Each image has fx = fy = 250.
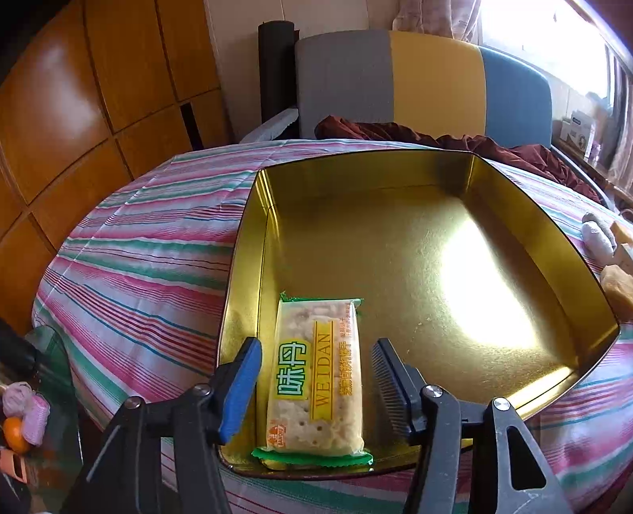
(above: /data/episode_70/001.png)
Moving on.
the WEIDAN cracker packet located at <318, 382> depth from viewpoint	117 mm
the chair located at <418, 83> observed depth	693 mm
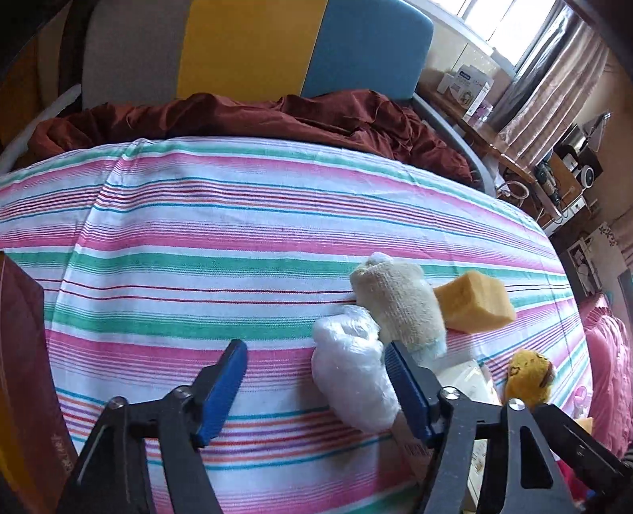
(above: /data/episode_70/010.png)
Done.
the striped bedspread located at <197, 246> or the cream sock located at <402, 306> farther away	the striped bedspread
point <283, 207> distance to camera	203 mm
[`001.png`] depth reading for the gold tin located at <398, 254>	210 mm
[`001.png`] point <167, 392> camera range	137 mm
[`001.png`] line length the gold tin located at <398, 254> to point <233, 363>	167 mm
